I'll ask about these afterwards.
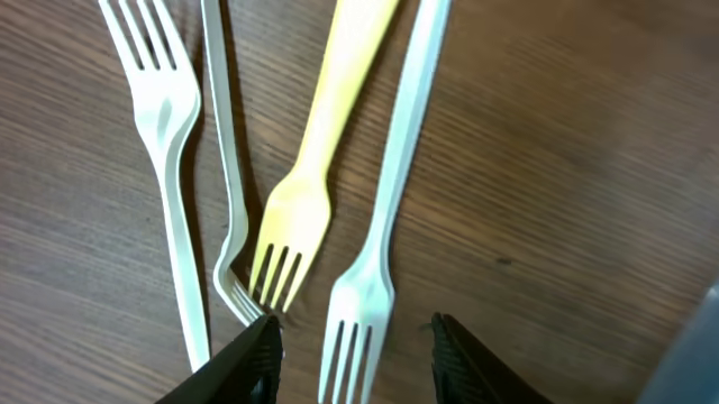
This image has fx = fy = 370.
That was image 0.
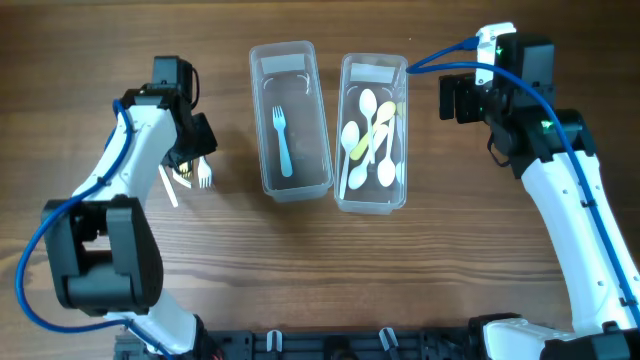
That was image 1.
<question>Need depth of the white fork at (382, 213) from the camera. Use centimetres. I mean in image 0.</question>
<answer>15.0 centimetres</answer>
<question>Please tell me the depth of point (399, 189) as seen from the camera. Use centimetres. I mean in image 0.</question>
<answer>14.7 centimetres</answer>
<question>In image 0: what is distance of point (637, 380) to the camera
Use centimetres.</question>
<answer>16.7 centimetres</answer>
